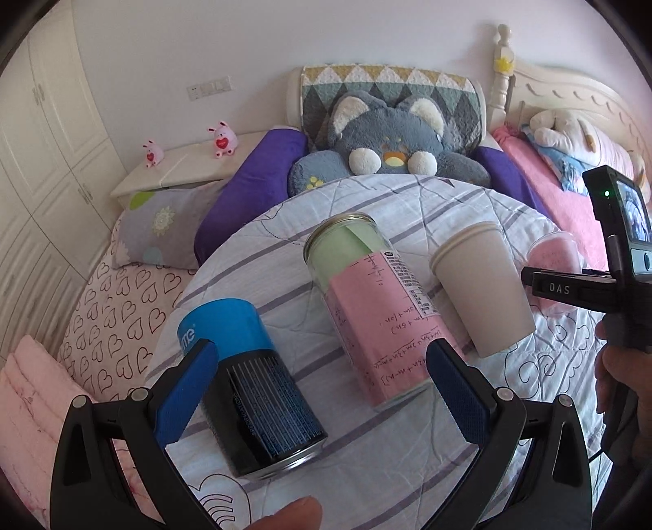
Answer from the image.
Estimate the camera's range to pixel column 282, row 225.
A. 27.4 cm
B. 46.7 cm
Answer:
A.
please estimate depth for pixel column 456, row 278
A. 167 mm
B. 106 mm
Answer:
A.
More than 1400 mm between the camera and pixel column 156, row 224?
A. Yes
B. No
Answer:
B.
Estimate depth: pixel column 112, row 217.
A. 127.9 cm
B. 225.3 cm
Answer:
A.
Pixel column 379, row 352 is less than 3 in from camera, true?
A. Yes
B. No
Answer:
B.
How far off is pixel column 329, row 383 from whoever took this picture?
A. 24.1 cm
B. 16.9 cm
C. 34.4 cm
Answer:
B.
